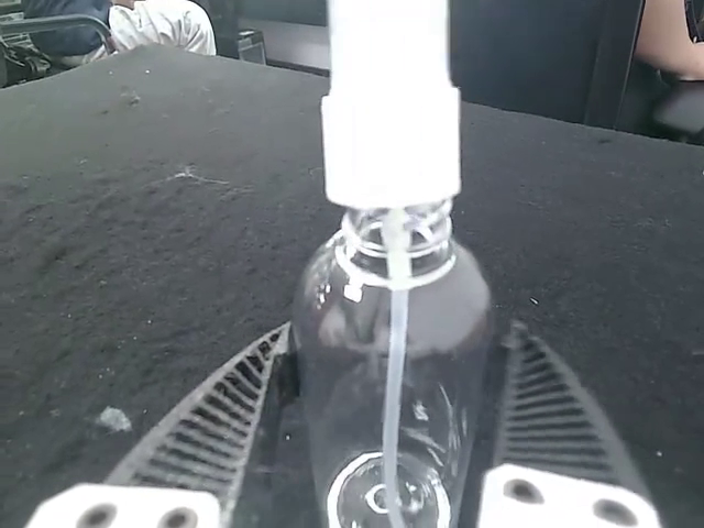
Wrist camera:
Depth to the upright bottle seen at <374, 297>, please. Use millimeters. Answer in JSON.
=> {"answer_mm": 101}
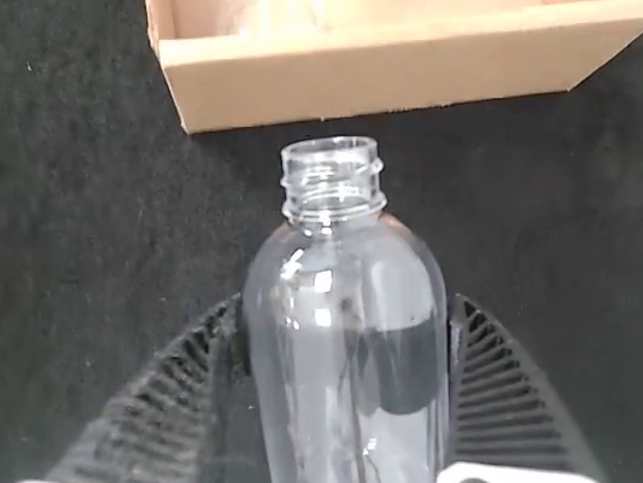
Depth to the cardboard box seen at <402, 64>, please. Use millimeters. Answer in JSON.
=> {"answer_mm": 175}
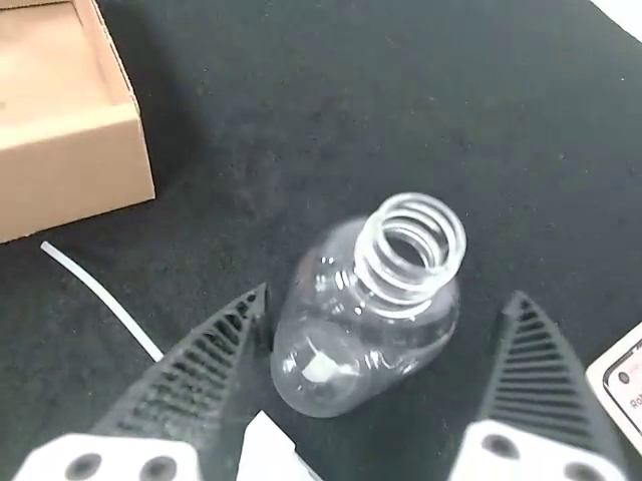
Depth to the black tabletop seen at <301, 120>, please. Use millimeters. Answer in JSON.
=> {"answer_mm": 232}
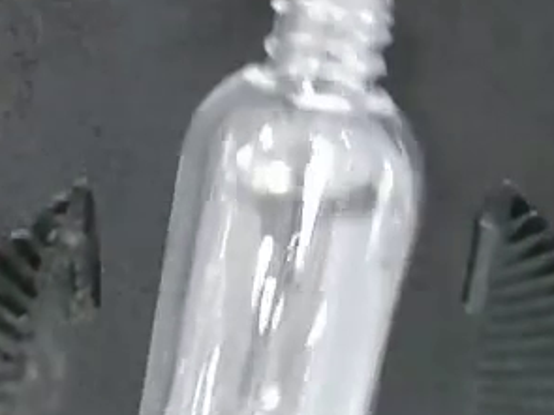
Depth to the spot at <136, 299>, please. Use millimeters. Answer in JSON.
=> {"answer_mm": 168}
